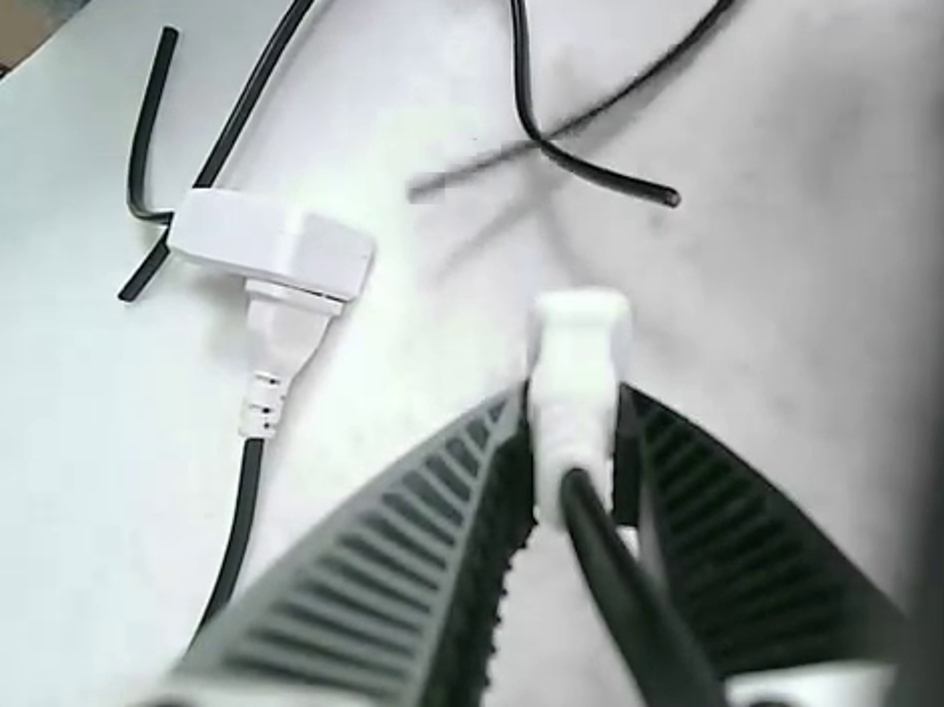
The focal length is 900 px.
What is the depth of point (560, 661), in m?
0.18
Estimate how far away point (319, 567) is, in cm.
9.4
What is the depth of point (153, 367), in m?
0.26
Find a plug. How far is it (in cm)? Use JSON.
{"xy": [576, 341], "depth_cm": 13.0}
